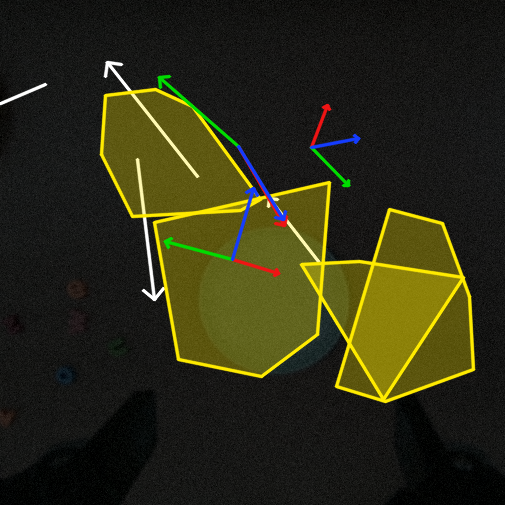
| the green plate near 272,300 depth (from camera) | 0.56 m |
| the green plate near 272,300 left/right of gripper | left |
